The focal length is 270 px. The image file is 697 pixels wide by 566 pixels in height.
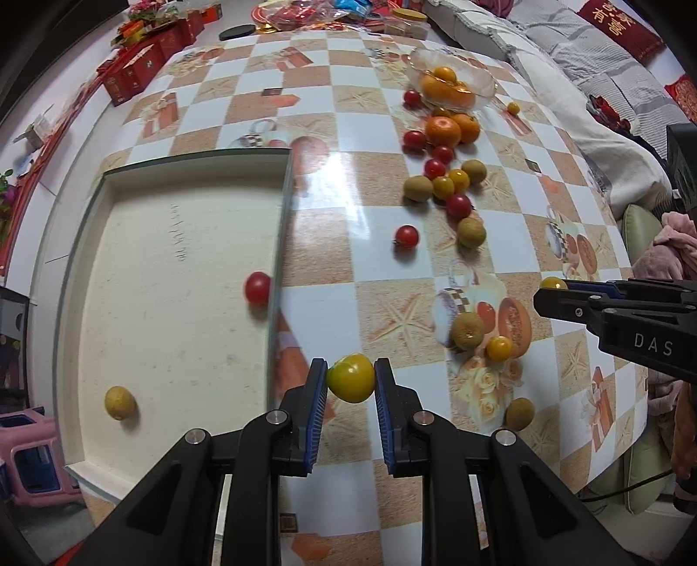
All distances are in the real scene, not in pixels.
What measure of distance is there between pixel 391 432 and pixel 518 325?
0.188m

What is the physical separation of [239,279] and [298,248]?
51 mm

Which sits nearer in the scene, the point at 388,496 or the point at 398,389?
the point at 398,389

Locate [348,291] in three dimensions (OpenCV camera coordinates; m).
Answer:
(-0.002, -0.004, 0.197)

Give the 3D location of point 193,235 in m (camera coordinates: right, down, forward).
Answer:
(-0.129, -0.050, 0.189)

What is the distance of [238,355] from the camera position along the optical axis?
17.3cm

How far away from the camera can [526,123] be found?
29.5cm

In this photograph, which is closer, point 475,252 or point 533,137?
point 475,252

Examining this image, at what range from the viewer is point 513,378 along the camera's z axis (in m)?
0.192

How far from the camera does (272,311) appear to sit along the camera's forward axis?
0.510 ft

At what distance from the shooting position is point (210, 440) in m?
0.065

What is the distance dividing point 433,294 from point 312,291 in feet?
0.305

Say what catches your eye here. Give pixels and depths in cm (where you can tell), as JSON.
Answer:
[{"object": "shallow tray", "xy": [174, 270], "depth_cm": 18.0}, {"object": "yellow tomato", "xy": [351, 378], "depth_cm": 10.9}, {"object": "glass bowl", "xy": [488, 85]}, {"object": "table", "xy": [392, 244], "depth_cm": 21.0}]

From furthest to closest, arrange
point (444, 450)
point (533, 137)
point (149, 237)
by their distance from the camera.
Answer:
point (533, 137), point (149, 237), point (444, 450)

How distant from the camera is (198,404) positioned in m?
0.159

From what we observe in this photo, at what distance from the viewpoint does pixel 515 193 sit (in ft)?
0.803

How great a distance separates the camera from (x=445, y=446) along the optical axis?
6.5 cm

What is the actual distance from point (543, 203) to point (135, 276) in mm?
431
